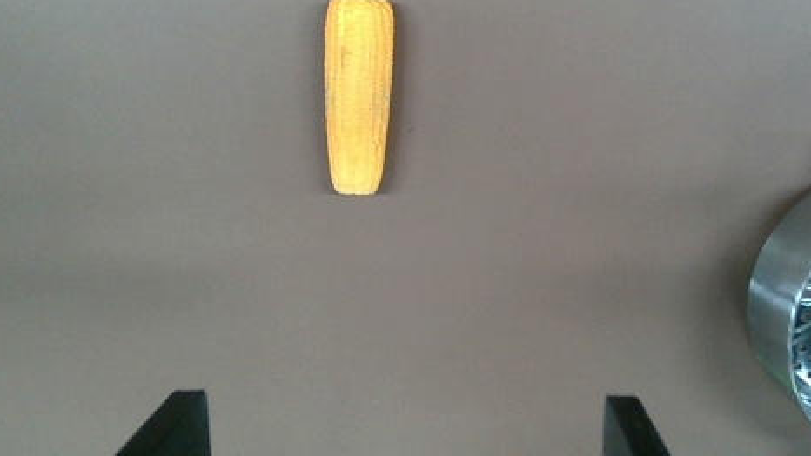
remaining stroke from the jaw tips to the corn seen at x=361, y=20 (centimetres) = 34.7
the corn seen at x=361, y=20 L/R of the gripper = left
